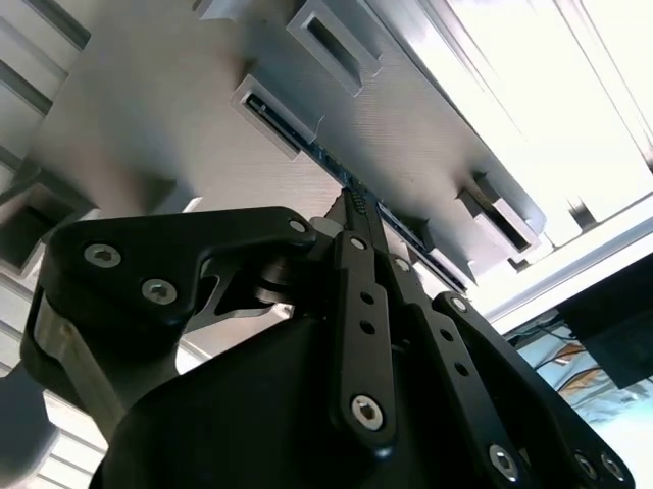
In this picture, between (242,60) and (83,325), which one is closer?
(83,325)

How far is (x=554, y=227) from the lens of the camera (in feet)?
0.700

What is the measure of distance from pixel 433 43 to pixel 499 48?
0.092ft

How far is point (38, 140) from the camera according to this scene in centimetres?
19.4

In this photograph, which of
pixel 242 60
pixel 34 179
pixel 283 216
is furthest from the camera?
pixel 34 179

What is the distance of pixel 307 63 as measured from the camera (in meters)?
0.170

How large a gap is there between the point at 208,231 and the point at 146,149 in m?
0.119

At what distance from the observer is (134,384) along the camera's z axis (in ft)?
0.230

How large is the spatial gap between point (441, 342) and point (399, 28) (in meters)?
0.133

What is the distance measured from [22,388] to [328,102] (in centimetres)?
14.8

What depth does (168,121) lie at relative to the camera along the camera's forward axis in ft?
0.610

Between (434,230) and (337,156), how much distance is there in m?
0.063

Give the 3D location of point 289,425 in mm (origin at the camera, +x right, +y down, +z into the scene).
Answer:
(-6, 30, 65)

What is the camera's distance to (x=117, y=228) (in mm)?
85

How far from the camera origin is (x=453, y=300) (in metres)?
0.124

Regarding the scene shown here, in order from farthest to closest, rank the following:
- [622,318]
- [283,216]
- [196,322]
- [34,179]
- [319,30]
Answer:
1. [622,318]
2. [34,179]
3. [319,30]
4. [283,216]
5. [196,322]

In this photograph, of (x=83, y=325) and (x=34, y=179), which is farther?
(x=34, y=179)

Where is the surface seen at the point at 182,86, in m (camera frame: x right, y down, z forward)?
(-0.063, -0.069, 0.177)

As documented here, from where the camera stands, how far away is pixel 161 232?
90mm

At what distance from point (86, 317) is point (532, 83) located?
0.615 ft

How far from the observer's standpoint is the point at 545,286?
235mm

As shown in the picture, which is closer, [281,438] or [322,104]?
[281,438]

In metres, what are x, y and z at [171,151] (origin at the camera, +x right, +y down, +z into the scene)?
(-0.073, -0.043, 0.193)
